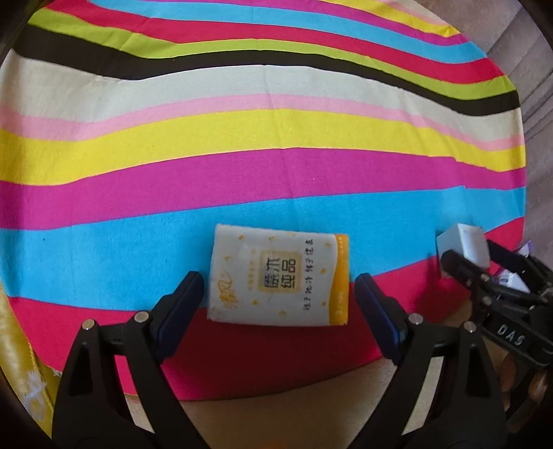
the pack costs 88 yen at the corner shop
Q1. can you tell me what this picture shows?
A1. a white and orange packet with chinese writing lies on a colorful striped cloth between black gripper jaws, with another gripper holding something white on the right.

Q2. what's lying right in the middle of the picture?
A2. a small white packet with an orange end

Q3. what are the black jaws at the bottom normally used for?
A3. gripping and picking things up

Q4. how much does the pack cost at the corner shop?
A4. 88 yen

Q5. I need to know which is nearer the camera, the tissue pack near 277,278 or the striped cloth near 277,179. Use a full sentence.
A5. Comparing the tissue pack near 277,278 with the striped cloth near 277,179, the nearer to the camera is the tissue pack.

